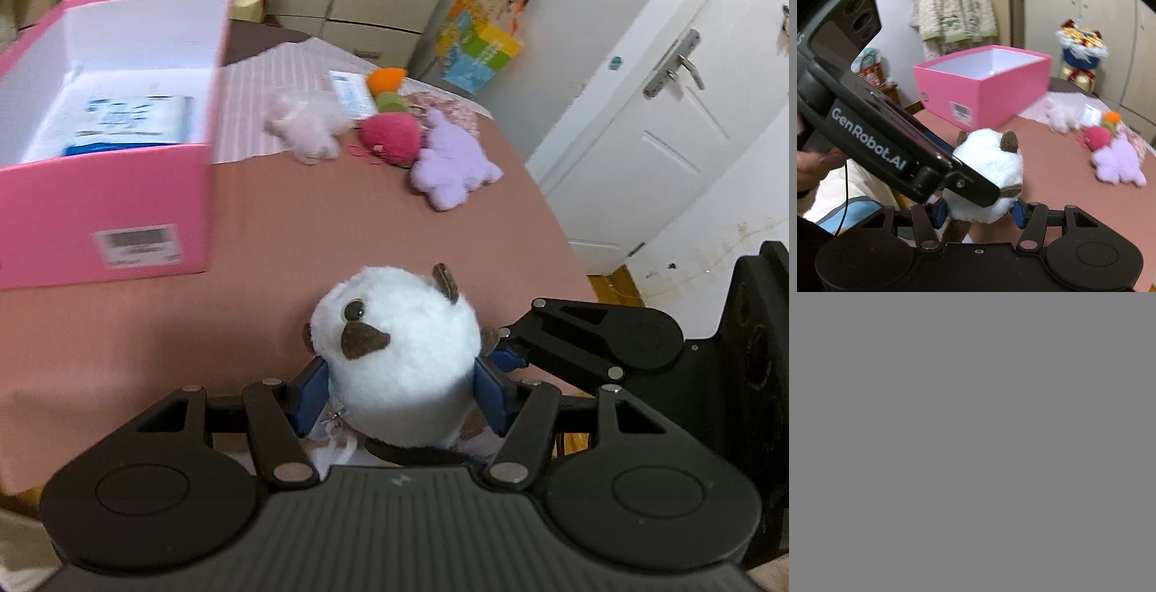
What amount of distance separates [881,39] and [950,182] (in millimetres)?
1601

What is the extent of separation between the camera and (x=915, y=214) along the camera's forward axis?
0.08 metres

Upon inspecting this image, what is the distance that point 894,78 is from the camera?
1302mm

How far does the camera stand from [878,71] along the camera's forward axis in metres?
1.00

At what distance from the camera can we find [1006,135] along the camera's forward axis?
0.13m

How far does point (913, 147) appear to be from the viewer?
2.40 inches

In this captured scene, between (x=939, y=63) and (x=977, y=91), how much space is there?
21.0 centimetres

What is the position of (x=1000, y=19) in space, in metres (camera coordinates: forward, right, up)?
(0.931, 0.167, 1.044)

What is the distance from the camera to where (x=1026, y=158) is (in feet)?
0.85

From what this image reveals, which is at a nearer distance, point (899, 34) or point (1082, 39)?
point (1082, 39)

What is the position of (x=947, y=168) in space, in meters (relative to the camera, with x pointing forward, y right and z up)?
(0.074, -0.014, -0.004)

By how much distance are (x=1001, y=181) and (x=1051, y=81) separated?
51.6 cm

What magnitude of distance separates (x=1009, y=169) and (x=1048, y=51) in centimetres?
106.7

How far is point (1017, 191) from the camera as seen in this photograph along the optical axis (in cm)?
12.2

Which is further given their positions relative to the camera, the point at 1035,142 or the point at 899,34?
the point at 899,34

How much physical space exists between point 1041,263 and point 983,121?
250 millimetres

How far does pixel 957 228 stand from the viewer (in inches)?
4.96

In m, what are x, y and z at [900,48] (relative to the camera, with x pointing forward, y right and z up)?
(1.167, -0.715, 1.003)

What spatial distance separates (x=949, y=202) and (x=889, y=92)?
122.8cm

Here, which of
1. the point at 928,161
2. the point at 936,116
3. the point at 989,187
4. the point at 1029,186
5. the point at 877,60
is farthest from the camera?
the point at 877,60

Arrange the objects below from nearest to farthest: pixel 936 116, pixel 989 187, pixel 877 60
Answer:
pixel 989 187
pixel 936 116
pixel 877 60

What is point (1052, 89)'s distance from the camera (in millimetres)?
440

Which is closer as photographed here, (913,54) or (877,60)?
(877,60)
